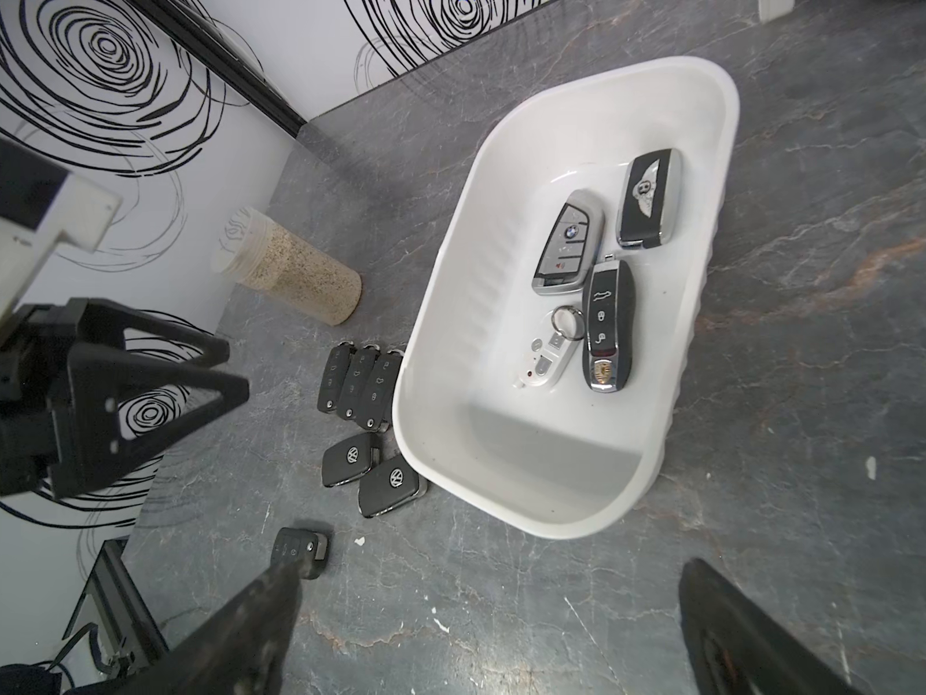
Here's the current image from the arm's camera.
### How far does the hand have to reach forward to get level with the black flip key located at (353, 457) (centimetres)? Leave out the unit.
18.9

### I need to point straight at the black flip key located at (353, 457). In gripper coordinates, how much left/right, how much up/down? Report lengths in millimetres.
left by 116 / down by 136

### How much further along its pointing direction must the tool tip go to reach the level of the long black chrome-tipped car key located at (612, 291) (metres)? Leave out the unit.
0.163

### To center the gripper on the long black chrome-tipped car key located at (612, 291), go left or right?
right

